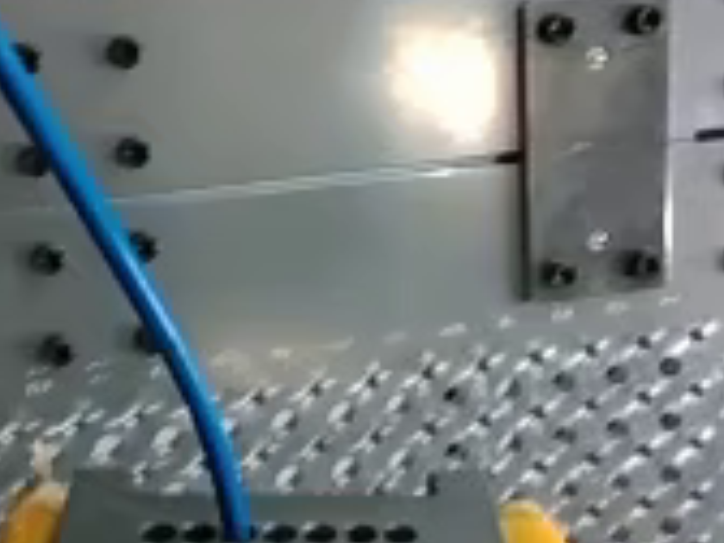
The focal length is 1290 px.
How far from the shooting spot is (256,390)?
0.428 m

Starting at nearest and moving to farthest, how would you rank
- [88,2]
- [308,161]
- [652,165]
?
[88,2] < [308,161] < [652,165]

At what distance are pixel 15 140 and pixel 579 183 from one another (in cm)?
18.5

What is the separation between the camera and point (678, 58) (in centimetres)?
44.8

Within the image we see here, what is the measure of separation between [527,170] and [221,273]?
10.7 centimetres

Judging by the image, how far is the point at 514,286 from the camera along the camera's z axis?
1.465 ft

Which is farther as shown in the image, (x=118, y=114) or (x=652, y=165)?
(x=652, y=165)

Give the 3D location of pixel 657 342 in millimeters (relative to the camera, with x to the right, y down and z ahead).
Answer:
(103, 25, 465)

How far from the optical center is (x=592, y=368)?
46.0 centimetres

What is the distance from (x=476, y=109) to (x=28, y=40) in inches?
5.71

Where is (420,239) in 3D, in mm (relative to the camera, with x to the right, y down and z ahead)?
(19, -11, 434)

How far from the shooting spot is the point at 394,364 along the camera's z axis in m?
0.440

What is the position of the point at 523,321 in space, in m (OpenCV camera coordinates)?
(0.055, 0.017, 0.450)

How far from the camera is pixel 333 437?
1.436 feet

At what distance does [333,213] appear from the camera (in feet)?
1.393

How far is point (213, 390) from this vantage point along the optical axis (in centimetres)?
42.4

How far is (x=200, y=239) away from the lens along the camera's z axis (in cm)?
41.4

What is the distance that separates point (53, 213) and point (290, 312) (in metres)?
0.084

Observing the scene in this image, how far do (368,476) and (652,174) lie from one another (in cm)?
14.0

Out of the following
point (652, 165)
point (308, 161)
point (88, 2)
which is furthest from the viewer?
point (652, 165)

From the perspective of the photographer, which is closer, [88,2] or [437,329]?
[88,2]

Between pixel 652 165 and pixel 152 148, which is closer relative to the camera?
pixel 152 148

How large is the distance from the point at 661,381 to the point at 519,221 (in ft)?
0.266
